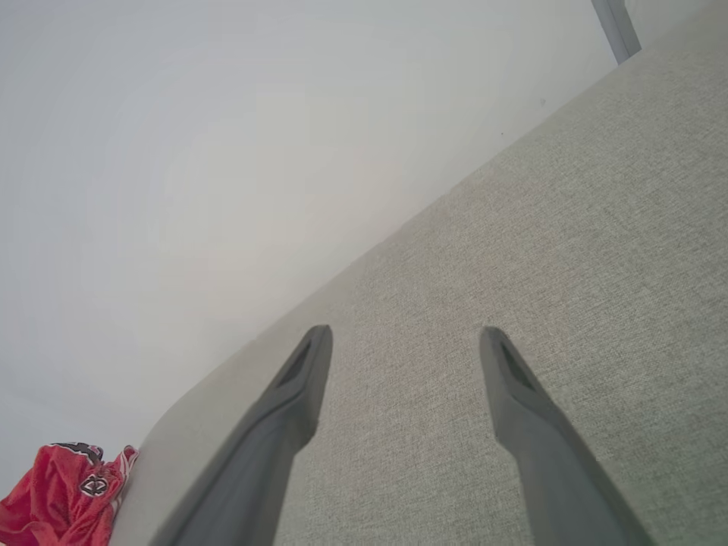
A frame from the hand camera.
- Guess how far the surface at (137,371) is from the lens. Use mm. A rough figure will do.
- 842 millimeters
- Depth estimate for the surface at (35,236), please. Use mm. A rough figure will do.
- 650 millimeters
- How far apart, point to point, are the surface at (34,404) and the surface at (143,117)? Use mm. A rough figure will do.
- 801 millimeters
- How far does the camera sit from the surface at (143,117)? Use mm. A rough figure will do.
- 539 millimeters
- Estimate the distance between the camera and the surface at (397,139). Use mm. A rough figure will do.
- 536 millimeters
